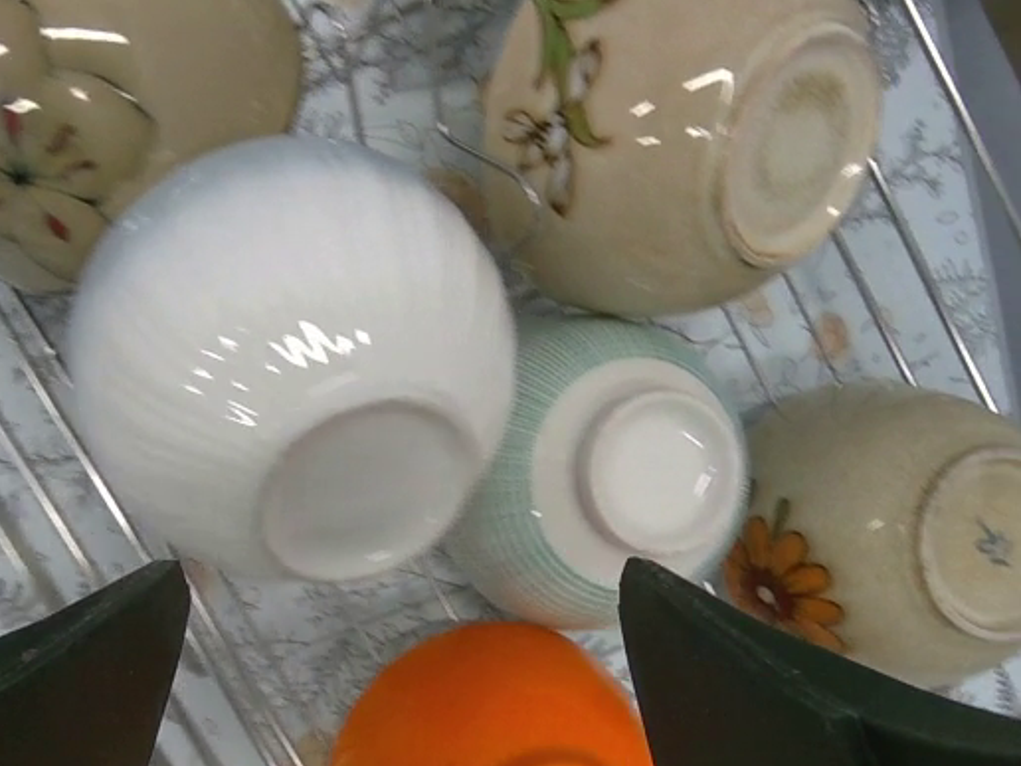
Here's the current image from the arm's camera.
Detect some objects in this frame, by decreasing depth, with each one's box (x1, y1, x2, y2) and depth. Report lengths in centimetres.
1. light green striped bowl: [445, 315, 748, 629], 21.9 cm
2. white bowl: [67, 137, 514, 580], 15.6 cm

